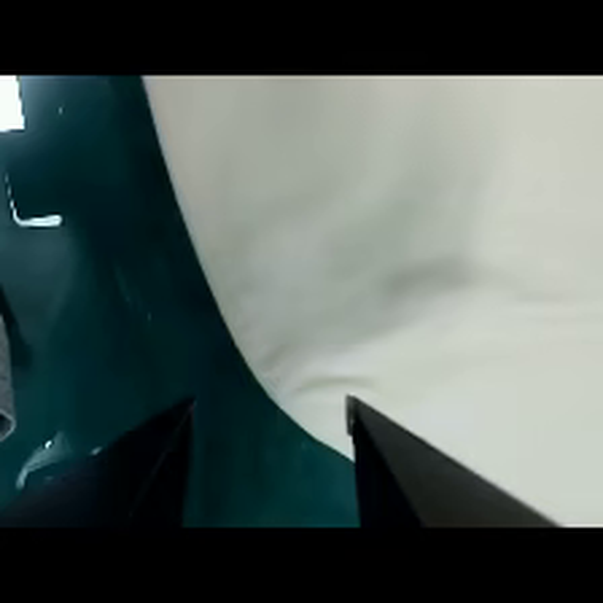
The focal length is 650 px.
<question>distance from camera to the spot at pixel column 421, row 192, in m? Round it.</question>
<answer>approximately 0.21 m</answer>
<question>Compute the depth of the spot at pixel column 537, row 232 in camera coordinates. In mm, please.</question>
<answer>approximately 225 mm</answer>
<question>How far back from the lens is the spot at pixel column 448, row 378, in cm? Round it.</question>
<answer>approximately 25 cm</answer>
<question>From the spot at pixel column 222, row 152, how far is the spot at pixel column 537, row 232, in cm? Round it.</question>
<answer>approximately 11 cm</answer>
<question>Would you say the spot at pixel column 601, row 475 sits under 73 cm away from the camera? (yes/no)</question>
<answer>yes</answer>
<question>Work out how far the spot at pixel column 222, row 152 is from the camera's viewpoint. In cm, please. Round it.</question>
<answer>approximately 19 cm</answer>
